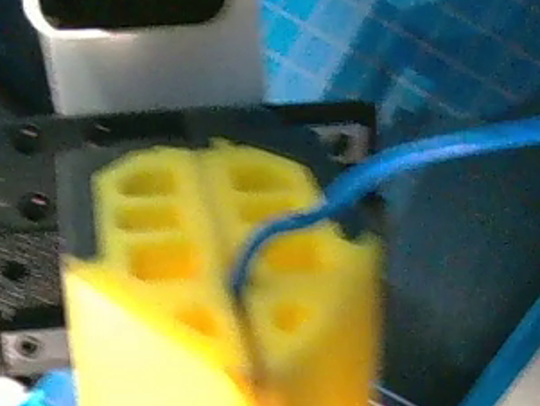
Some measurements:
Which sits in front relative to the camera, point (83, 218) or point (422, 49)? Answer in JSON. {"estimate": "point (83, 218)"}
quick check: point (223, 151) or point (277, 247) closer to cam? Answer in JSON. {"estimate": "point (277, 247)"}
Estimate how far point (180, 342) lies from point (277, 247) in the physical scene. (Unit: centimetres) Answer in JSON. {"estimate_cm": 2.7}
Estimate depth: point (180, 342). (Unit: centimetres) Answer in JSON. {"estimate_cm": 9.3}
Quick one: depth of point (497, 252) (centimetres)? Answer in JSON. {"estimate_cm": 74.6}
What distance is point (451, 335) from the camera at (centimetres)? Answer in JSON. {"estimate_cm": 76.0}
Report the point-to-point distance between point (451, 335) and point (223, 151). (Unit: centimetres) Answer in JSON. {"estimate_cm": 67.0}
